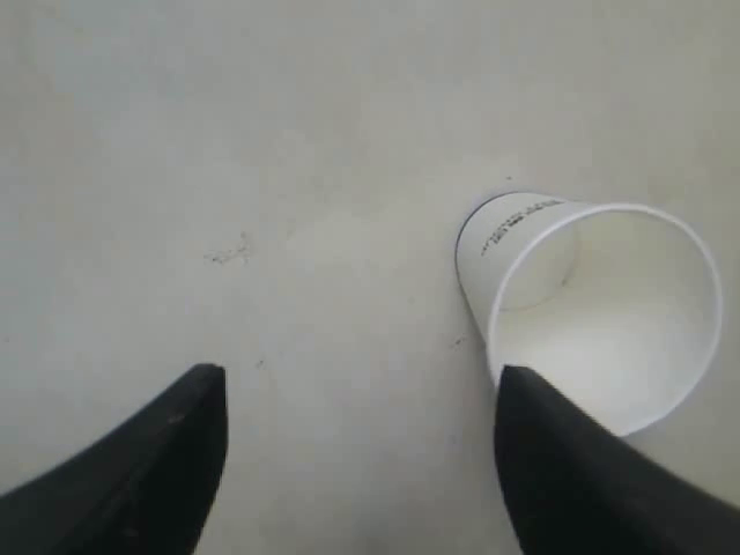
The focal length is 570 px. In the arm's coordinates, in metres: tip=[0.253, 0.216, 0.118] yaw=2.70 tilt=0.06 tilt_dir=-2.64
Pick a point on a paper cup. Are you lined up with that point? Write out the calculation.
Paper cup: at (590, 313)
Where the gripper would land: (352, 240)
Gap right in the image ≈ 0.092 m
Gap up in the image ≈ -0.019 m
Image right, in the arm's axes = (cos(yaw), sin(yaw)) = (cos(2.70), sin(2.70)) = (-0.904, 0.427)
Image up, in the arm's axes = (-sin(yaw), cos(yaw)) = (-0.427, -0.904)
Move = gap right × image right + gap up × image up = 0.092 × (-0.904, 0.427) + (-0.019) × (-0.427, -0.904) = (-0.075, 0.056) m
Target = tip + move = (0.253, 0.216) + (-0.075, 0.056) = (0.178, 0.272) m
Distance to move = √((-0.075)² + 0.056²) = 0.094 m
Lined up (within 0.02 m)? 0.094 ≥ 0.02, so no
